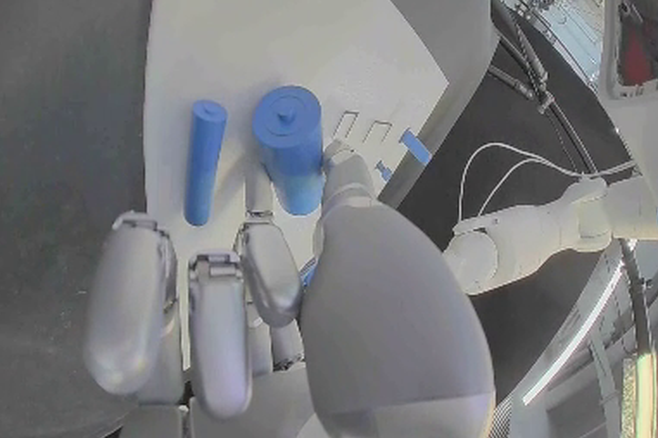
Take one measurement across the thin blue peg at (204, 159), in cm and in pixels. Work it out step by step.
True size ≈ 4.8 cm
Edge pixels: (199, 225), (210, 102)
Apparent size = √((210 - 199)² + (225 - 102)²) = 123 px
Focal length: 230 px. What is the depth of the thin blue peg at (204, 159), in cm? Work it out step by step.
Distance from the camera = focal length × true size / apparent size = 230 × 4.8 / 123 = 9.0 cm
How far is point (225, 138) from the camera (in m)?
0.10
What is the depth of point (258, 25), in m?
0.08
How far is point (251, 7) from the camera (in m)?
0.07
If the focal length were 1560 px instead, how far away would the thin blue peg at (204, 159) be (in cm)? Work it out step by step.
Distance from the camera = focal length × true size / apparent size = 1560 × 4.8 / 123 = 60.9 cm
